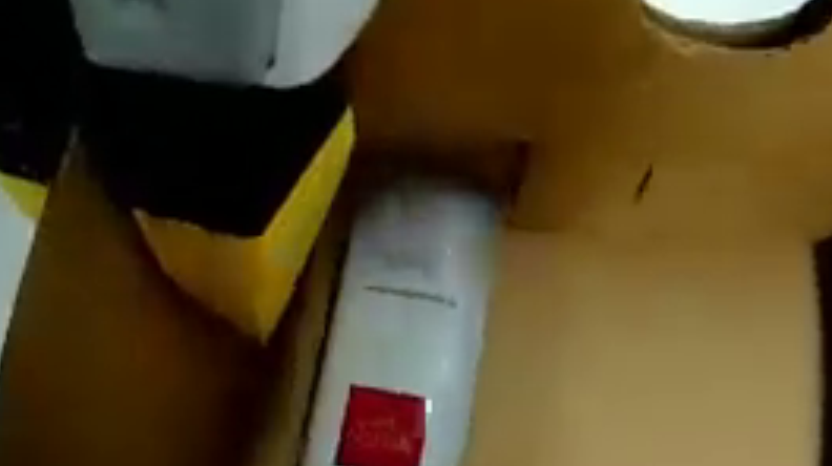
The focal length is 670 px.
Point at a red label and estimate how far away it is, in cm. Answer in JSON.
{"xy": [379, 445], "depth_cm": 10.9}
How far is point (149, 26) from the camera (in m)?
0.058
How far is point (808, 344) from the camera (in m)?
0.130
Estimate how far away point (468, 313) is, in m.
0.116
